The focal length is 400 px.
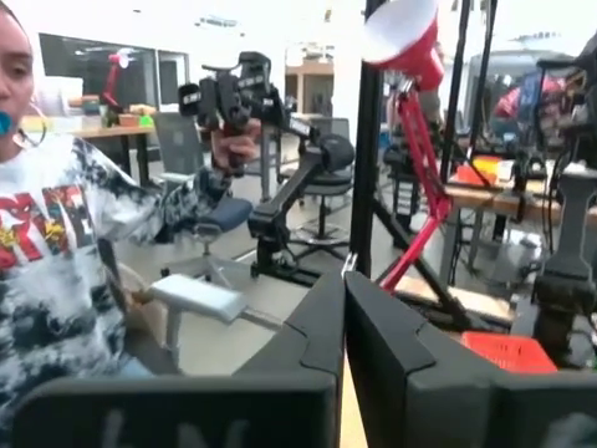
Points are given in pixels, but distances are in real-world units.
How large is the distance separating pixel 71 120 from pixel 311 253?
182.0 cm

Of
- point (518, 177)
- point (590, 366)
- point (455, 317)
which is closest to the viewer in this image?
point (590, 366)

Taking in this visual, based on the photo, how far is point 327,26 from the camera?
462.2 cm

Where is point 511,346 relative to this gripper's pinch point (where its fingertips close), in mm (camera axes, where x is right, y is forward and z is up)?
(323, 513, -175)

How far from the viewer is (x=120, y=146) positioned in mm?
2838

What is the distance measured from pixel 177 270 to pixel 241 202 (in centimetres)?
63.3

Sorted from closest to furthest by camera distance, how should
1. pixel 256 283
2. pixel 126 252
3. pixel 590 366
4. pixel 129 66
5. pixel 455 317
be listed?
pixel 590 366 → pixel 455 317 → pixel 256 283 → pixel 126 252 → pixel 129 66

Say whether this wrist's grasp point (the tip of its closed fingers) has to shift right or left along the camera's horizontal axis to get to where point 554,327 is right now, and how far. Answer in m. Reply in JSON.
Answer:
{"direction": "right", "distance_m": 0.402}

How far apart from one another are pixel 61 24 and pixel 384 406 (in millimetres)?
4182

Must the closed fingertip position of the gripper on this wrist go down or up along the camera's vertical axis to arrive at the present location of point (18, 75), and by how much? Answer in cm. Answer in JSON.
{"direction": "up", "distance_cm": 22.2}

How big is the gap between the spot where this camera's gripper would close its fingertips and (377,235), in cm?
70.0

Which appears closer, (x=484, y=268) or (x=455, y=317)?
(x=455, y=317)

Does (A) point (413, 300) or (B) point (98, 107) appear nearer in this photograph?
(A) point (413, 300)

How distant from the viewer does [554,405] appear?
0.111 feet

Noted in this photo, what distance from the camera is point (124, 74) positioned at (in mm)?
3398

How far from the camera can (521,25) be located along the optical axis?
3110 mm

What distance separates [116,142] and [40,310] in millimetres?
2473

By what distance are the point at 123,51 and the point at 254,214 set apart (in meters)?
3.17

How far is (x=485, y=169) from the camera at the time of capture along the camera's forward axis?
2.09 m

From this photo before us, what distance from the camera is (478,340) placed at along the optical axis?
639 millimetres

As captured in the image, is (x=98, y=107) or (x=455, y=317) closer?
(x=455, y=317)

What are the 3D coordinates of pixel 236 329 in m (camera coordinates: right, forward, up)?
(-0.318, 2.096, -0.544)

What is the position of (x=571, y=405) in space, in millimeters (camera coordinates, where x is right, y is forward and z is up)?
(24, 34, -16)

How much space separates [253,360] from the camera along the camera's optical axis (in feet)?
0.20

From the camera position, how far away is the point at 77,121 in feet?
8.57

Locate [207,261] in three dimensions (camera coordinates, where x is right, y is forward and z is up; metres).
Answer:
(-0.584, 2.602, -0.243)

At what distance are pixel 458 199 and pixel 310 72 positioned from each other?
3.39m
